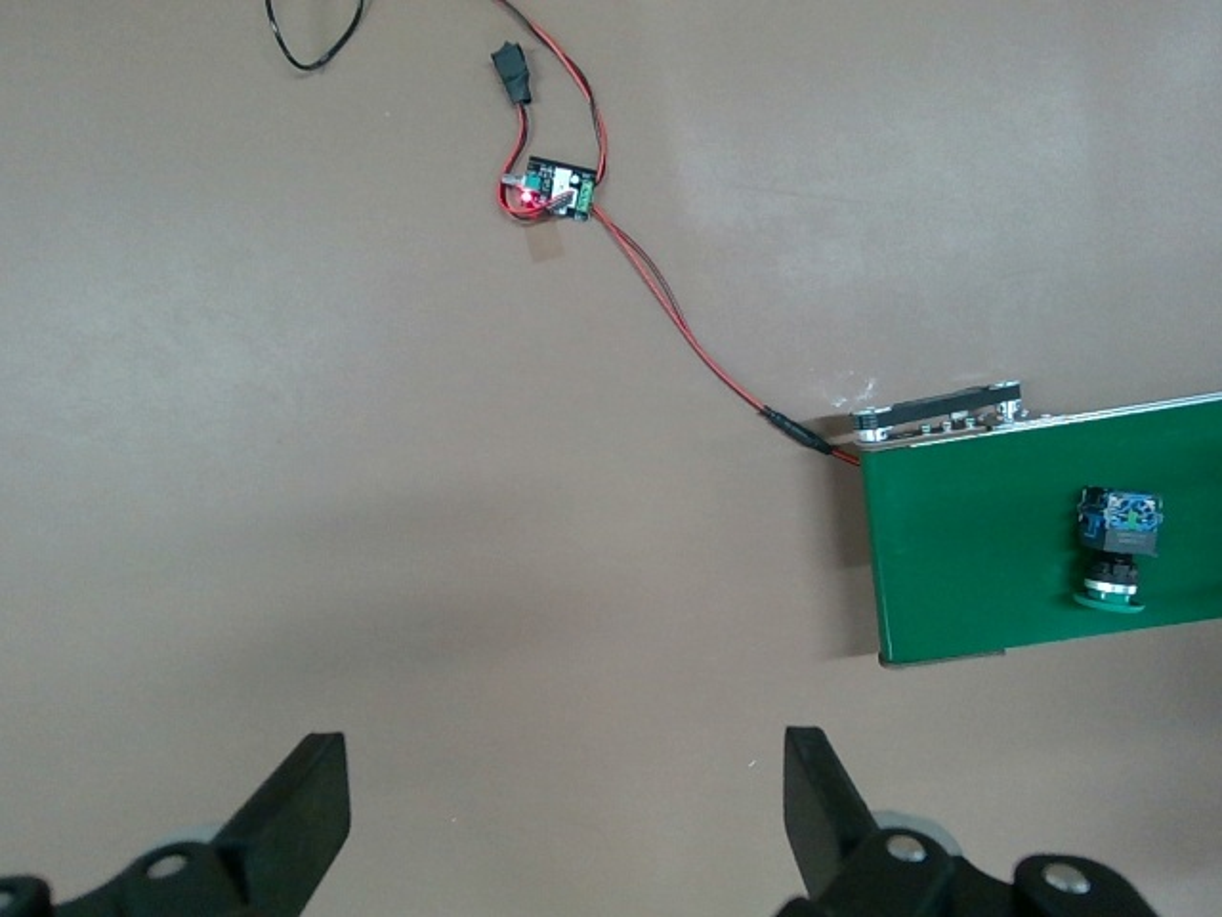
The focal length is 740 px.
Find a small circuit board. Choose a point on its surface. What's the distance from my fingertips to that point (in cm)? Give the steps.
Where the fingertips would meet: at (570, 746), depth ~ 16.4 cm
Small circuit board: at (562, 182), depth ~ 51.7 cm
Ahead = object depth - fingertip depth = 51.7 - 16.4 = 35.3 cm
Right of the fingertips ~ -2.8 cm
Down from the fingertips ~ -26.1 cm
Distance = sqrt(ahead**2 + right**2 + down**2) = sqrt(35.3**2 + (-2.8)**2 + (-26.1)**2) = 44.0 cm
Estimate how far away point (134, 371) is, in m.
0.557
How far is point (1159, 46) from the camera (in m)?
0.500
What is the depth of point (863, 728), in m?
0.586
